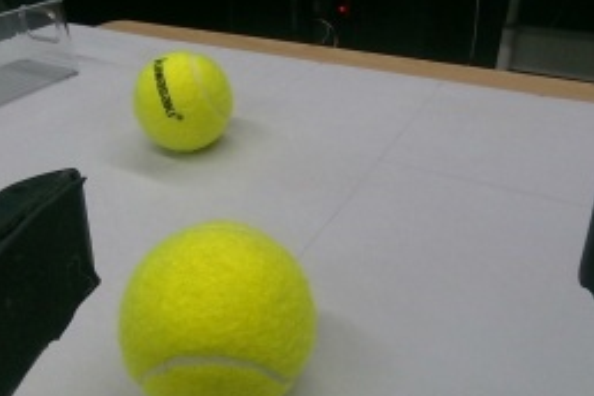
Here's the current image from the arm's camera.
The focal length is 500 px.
In camera coordinates, the tennis ball at (217, 307) has a depth of 14.4 cm.
The estimated width of the tennis ball at (217, 307) is 6.1 cm.
